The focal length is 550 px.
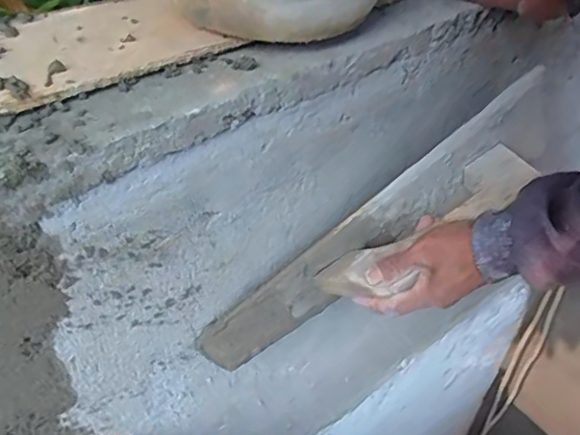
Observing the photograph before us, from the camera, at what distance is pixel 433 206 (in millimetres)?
524

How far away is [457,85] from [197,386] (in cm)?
37.9

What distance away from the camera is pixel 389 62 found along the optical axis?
431 mm

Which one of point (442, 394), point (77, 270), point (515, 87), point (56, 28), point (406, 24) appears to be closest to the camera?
point (77, 270)

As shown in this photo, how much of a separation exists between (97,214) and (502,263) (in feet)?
0.989

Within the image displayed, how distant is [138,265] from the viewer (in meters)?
0.382

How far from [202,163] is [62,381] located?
0.626 ft

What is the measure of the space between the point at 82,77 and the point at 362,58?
0.196 metres

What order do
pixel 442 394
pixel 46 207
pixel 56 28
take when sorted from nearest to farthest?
1. pixel 46 207
2. pixel 56 28
3. pixel 442 394

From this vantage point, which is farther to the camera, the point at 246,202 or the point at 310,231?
the point at 310,231

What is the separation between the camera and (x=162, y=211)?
368 millimetres

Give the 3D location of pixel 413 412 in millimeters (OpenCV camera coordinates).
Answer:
(264, 417, 1172)

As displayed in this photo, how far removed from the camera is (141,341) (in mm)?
432

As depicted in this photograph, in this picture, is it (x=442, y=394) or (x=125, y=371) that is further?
(x=442, y=394)

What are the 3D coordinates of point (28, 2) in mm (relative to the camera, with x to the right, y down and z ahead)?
(-614, -504, 1284)

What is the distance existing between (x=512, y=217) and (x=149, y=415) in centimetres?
35.9

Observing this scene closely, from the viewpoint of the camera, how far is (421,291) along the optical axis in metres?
0.451

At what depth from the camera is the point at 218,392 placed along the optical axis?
0.558m

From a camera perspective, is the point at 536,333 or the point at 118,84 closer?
the point at 118,84

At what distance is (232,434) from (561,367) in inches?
37.46

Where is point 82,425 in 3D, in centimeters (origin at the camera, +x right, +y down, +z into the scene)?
(-16.8, 16.8, 44.2)

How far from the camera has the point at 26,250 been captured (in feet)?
1.031

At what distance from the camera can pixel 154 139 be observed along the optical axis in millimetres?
325
